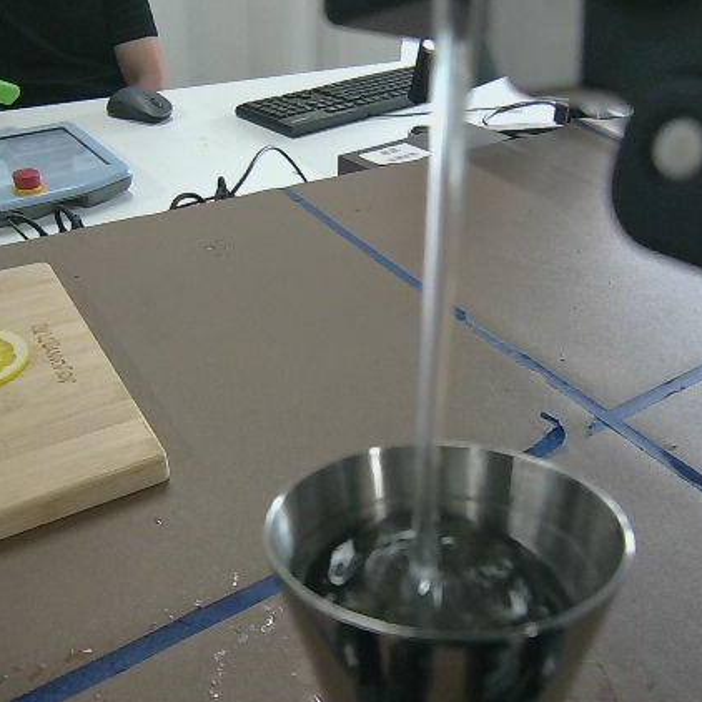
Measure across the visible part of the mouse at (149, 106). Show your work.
Real size ≈ 9.5 cm
Opposite edges: (109, 99), (172, 110)
Apparent size = √((172 - 109)² + (110 - 99)²) = 64 px
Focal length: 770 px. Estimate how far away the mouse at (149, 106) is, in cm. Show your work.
Depth = focal length × real size / apparent size = 770 × 9.5 / 64 = 114.3 cm
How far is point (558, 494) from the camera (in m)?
0.185
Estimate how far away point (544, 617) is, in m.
0.153
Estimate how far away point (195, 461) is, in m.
0.409
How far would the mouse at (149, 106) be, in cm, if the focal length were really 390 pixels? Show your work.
Depth = focal length × real size / apparent size = 390 × 9.5 / 64 = 57.9 cm
